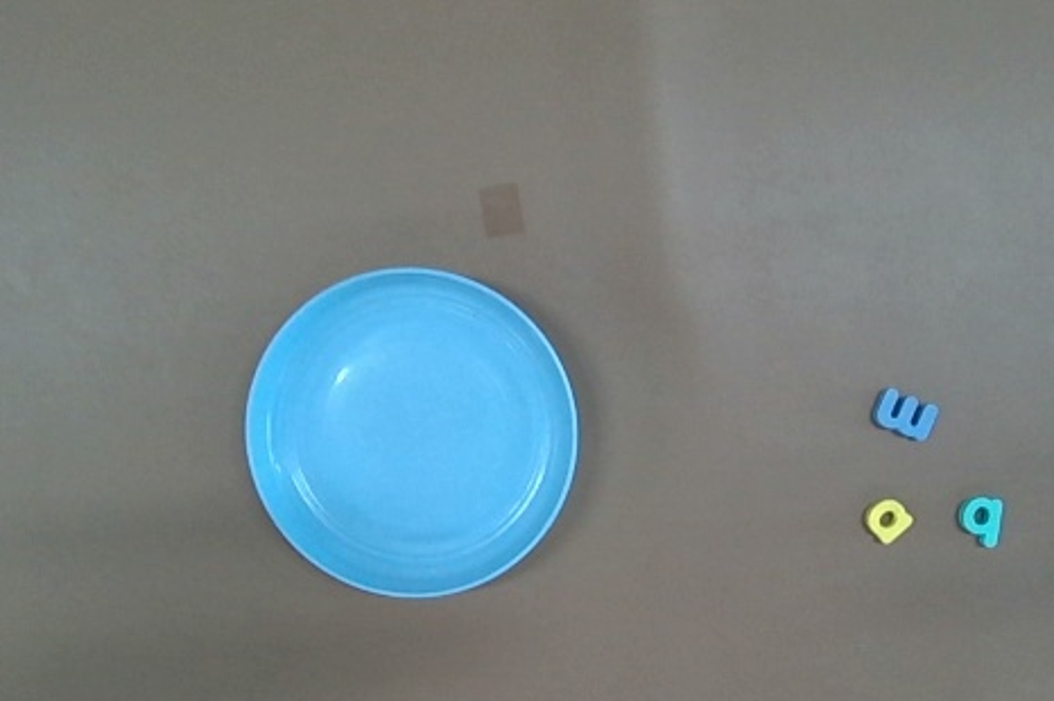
Width of the blue plate at <410, 428> greater than 20 in? Reply YES or NO.
NO
